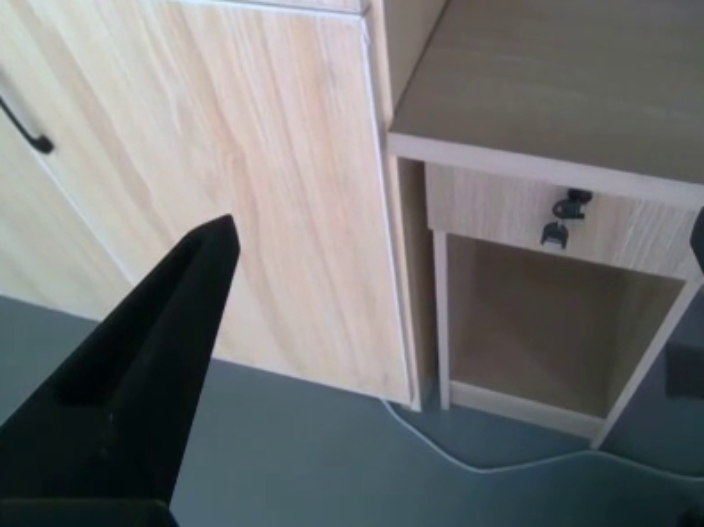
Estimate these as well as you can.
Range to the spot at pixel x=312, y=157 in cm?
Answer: Estimated at 57.3 cm.
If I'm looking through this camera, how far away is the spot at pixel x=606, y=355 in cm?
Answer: Looks like 96.5 cm.
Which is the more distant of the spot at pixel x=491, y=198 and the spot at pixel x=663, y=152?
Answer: Farther: the spot at pixel x=491, y=198
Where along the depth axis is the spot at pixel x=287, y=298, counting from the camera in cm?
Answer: I'd estimate 81.6 cm.
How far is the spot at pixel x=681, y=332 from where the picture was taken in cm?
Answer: Around 108.7 cm.
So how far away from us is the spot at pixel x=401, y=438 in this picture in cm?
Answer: It's about 106.5 cm away.
